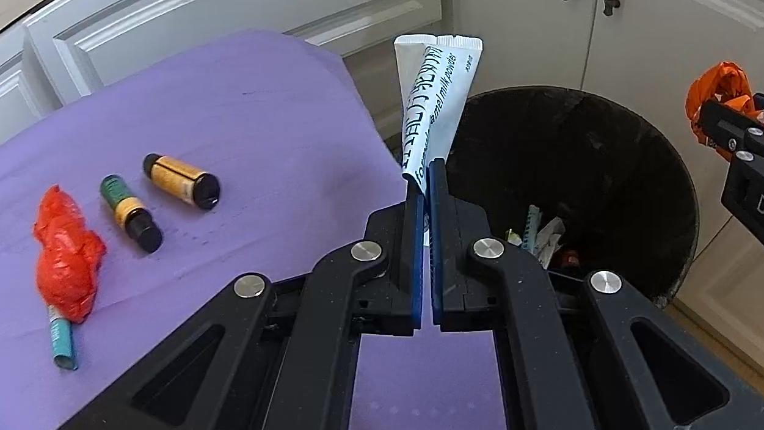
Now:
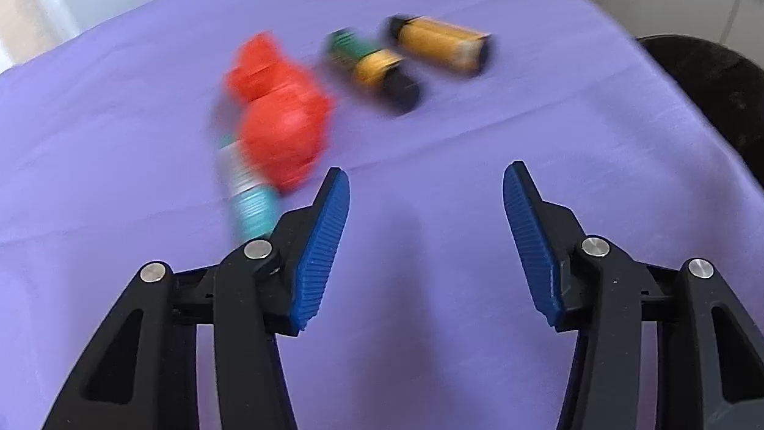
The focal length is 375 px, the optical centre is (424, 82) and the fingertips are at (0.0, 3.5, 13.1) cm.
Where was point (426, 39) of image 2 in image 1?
[165, 178]
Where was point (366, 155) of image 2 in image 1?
[121, 292]
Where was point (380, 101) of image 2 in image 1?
[132, 242]
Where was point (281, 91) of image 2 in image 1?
[51, 246]
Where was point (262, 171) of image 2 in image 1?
[57, 308]
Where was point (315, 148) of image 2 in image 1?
[89, 287]
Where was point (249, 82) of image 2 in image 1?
[41, 235]
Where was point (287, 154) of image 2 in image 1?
[60, 298]
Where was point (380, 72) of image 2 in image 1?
[125, 219]
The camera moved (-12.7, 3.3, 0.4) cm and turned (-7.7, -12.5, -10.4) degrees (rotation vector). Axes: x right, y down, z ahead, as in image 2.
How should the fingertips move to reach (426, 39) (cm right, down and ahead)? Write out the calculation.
In image 1: (165, 178)
Lens distortion: too large to triangulate
Estimated depth ≈ 22.4 cm
Right of the camera = (x − centre x) × depth ÷ focal length = (426 − 424) × 22.4 ÷ 375 = 0.1 cm
Down from the camera = (y − centre y) × depth ÷ focal length = (39 − 82) × 22.4 ÷ 375 = -2.6 cm
From the fingertips = (right, down, depth) − fingertips = (0.1, -2.6, 22.4) − (0.0, 3.5, 13.1) = (0.1, -6.1, 9.3) cm
Between the fingers? no
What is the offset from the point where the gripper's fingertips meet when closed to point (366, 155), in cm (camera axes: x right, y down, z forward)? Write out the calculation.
In image 1: (121, 292)
Lens distortion: too large to triangulate
Estimated depth ≈ 18.4 cm
Right of the camera = (x − centre x) × depth ÷ focal length = (366 − 424) × 18.4 ÷ 375 = -2.8 cm
Down from the camera = (y − centre y) × depth ÷ focal length = (155 − 82) × 18.4 ÷ 375 = 3.6 cm
From the fingertips = (right, down, depth) − fingertips = (-2.8, 3.6, 18.4) − (0.0, 3.5, 13.1) = (-2.8, 0.1, 5.3) cm
Between the fingers? no
